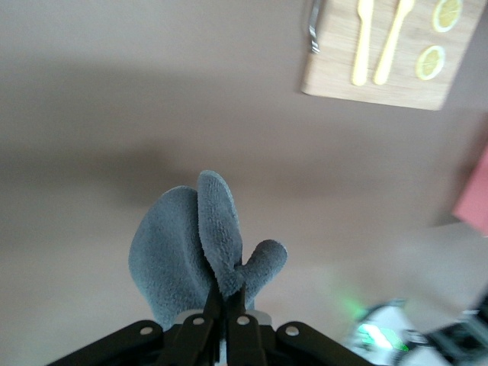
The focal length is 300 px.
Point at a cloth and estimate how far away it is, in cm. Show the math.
Location: (183, 247)
Edge pixels: (149, 304), (239, 223)
Span in the image = sqrt((239 - 149)^2 + (304 - 223)^2) = 121 px
Real span: about 6.0 cm
Distance = focal length * real span / span in the image = 300 * 6.0 / 121 = 14.9 cm
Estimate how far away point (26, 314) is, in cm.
47.4
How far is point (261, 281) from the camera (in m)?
0.153
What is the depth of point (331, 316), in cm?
84.8
